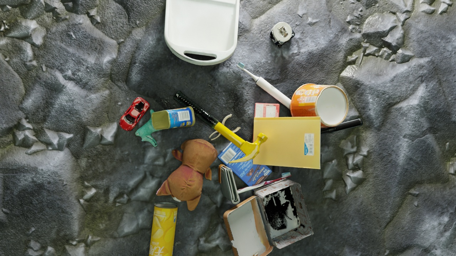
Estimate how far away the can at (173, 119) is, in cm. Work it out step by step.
Endpoints: (151, 122), (194, 115)
Real size ≈ 12.3 cm
Size in the image = √((194 - 151)² + (122 - 115)²) = 44 px
Focal length ≈ 330 px
Distance from the camera = focal length · real size / size in the image = 330 · 12.3 / 44 = 92.3 cm
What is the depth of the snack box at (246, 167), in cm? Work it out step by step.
Endpoints: (225, 147), (263, 181)
Real size ≈ 15.7 cm
Size in the image = √((263 - 225)² + (181 - 147)²) = 51 px
Distance from the camera = focal length · real size / size in the image = 330 · 15.7 / 51 = 101.6 cm
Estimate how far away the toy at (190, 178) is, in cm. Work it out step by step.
Endpoints: (202, 139), (179, 200)
Real size ≈ 18.9 cm
Size in the image = √((202 - 179)² + (200 - 139)²) = 65 px
Distance from the camera = focal length · real size / size in the image = 330 · 18.9 / 65 = 96.0 cm
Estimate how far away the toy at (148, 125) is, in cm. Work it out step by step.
Endpoints: (153, 110), (136, 135)
Real size ≈ 9.1 cm
Size in the image = √((153 - 136)² + (135 - 110)²) = 30 px
Distance from the camera = focal length · real size / size in the image = 330 · 9.1 / 30 = 100.1 cm
